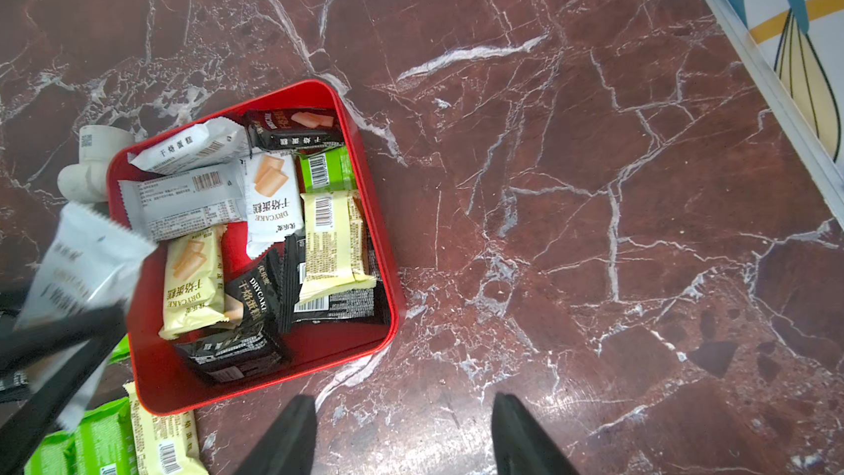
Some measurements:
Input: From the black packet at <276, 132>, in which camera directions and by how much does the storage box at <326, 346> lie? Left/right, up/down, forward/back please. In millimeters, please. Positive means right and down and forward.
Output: [26, 150, 37]
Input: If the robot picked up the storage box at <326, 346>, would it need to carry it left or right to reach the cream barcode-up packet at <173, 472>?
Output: left
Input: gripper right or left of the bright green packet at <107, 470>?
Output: right
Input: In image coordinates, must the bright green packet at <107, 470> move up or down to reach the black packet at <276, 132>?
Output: up
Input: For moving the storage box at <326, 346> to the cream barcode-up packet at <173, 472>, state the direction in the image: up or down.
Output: down
